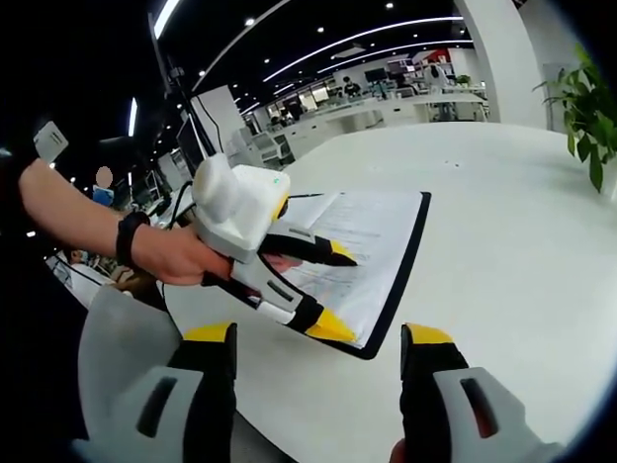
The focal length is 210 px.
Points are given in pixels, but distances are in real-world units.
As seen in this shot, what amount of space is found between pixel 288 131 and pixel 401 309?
10.731 feet

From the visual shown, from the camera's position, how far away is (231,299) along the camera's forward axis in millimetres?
328

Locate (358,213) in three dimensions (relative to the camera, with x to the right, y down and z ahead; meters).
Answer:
(0.090, -0.033, 0.369)

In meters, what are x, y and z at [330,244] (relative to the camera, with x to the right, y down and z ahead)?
(0.027, 0.016, 0.257)

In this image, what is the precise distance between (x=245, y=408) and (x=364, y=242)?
0.27 meters

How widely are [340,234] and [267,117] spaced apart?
573.1 centimetres

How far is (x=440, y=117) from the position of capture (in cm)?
325.2

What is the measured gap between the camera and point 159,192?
1.22 metres

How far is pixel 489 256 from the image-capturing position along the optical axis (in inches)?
7.50

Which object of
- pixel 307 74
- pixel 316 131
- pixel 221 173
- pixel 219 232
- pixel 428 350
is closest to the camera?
pixel 428 350

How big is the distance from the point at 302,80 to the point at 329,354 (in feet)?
20.55

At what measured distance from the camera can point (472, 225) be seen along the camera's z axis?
0.800 ft

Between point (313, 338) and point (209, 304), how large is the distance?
228mm

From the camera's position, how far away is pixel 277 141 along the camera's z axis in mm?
3191

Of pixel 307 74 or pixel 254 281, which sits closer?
pixel 254 281

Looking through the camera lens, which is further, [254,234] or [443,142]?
[443,142]

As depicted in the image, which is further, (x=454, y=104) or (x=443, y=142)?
(x=454, y=104)

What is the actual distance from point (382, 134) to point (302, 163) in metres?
0.40

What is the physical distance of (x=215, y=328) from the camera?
0.298 ft

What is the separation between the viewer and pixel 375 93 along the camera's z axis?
4669 mm

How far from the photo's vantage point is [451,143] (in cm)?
51.0

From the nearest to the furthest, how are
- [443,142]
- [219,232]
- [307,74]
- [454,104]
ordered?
[219,232] → [443,142] → [454,104] → [307,74]

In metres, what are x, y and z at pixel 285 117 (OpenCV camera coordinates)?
(-0.616, -2.962, 4.834)
